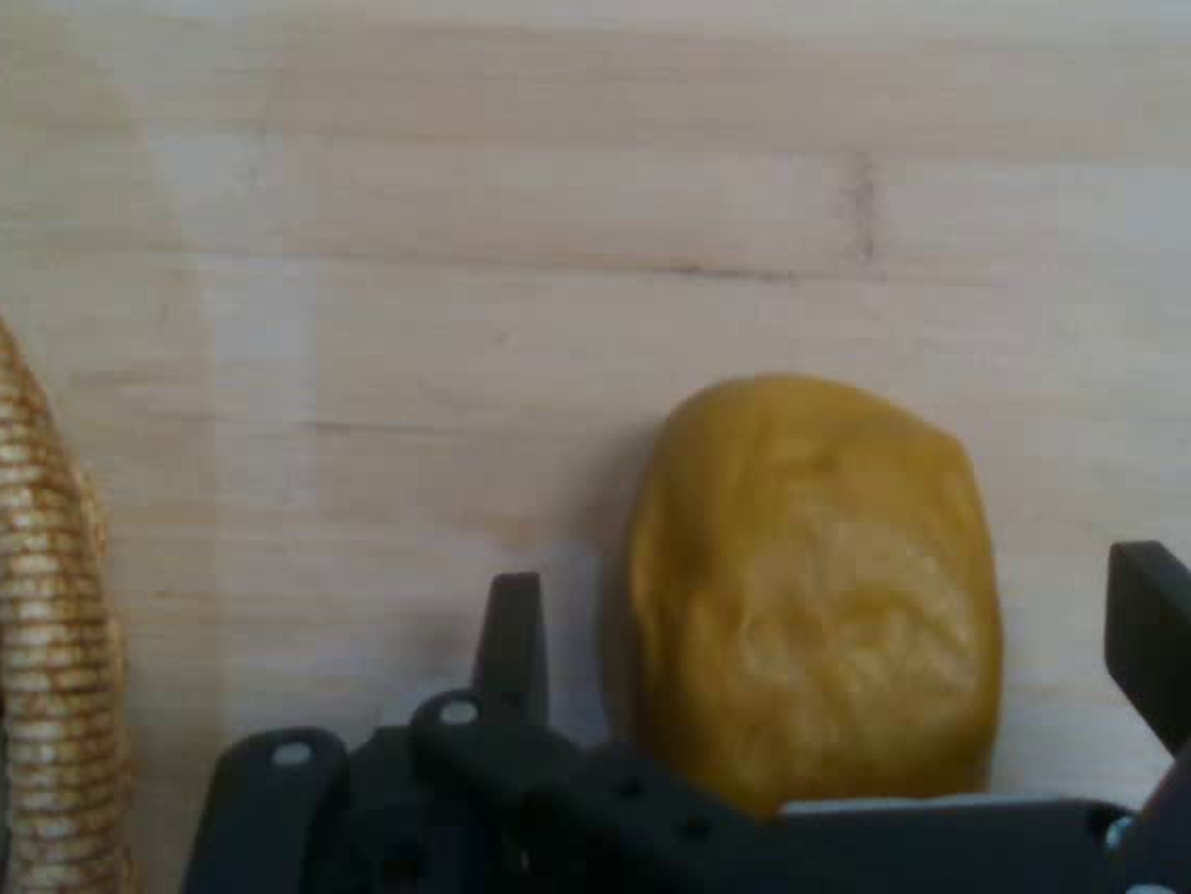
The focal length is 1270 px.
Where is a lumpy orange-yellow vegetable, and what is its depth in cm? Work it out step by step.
Pixel: (812, 589)
Edges: (631, 602), (993, 583)
Span in pixels = √((993 - 631)² + (602 - 583)²) = 362 px
Real span ≈ 5.2 cm
Distance from the camera = focal length × real span / span in pixels = 1270 × 5.2 / 362 = 18.2 cm
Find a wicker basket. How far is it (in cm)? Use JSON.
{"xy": [3, 498], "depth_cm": 16.0}
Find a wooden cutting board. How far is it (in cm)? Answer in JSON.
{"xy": [363, 228], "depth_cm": 24.0}
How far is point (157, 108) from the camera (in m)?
0.245
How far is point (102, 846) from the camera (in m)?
0.160
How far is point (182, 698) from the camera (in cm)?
22.5
